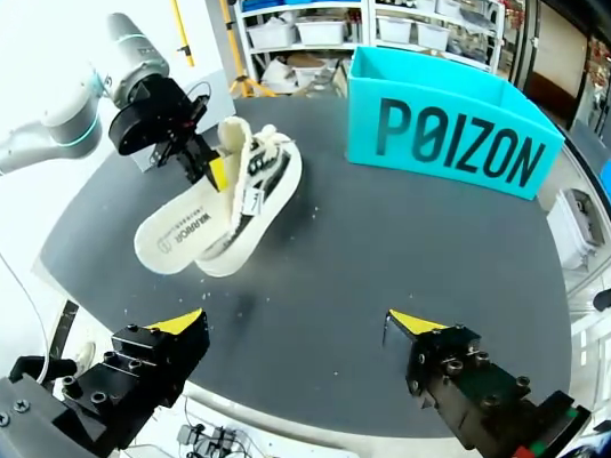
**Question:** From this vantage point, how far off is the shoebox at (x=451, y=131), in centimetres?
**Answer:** 29.5 cm

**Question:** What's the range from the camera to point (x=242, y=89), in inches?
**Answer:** 75.9 in

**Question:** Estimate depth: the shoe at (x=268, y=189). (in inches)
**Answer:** 12.5 in

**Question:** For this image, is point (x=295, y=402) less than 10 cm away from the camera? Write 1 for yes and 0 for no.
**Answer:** 0

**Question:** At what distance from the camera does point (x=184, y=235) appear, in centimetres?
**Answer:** 23.1 cm

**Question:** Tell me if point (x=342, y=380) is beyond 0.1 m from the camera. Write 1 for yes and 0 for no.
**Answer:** 1

